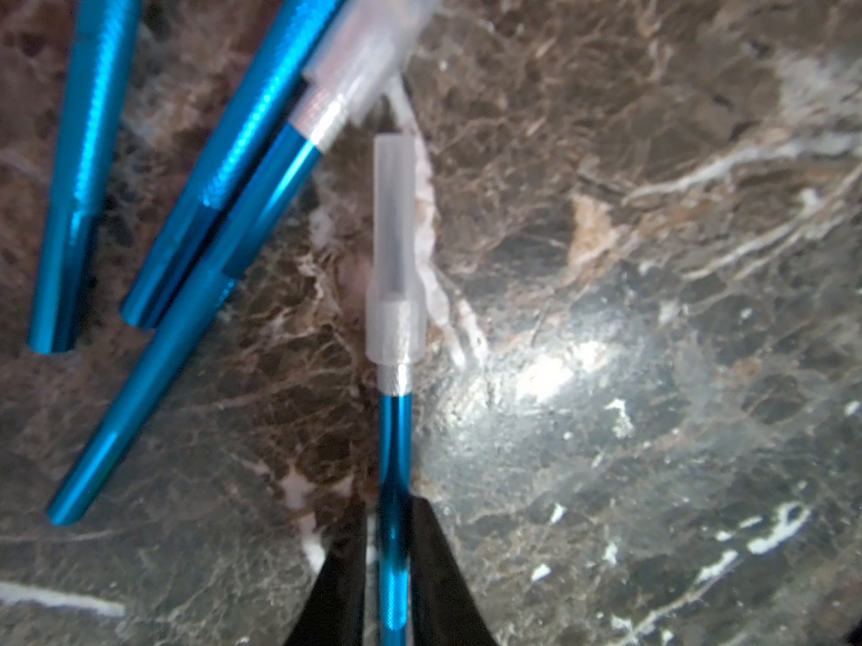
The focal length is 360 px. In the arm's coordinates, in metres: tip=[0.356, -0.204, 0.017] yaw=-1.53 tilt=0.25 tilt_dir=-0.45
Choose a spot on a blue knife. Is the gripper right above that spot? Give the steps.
Blue knife: pixel (395, 446)
Going straight down, the gripper lands at: (387, 518)
Gap right in the picture ≈ 0.002 m
Gap up in the picture ≈ 0.023 m
Picture right, in the arm's axes = (cos(yaw), sin(yaw)) = (cos(-1.53), sin(-1.53)) = (0.041, -0.999)
Picture up, in the arm's axes = (-sin(yaw), cos(yaw)) = (0.999, 0.041)
Move = gap right * picture right + gap up * picture up = 0.002 * (0.041, -0.999) + 0.023 * (0.999, 0.041) = (0.023, -0.001) m
Target = tip + move = (0.356, -0.204) + (0.023, -0.001) = (0.379, -0.205) m
Distance to move = sqrt(0.023^2 + (-0.001)^2) = 0.023 m
Lined up (within 0.02 m)? 0.023 >= 0.02, so no
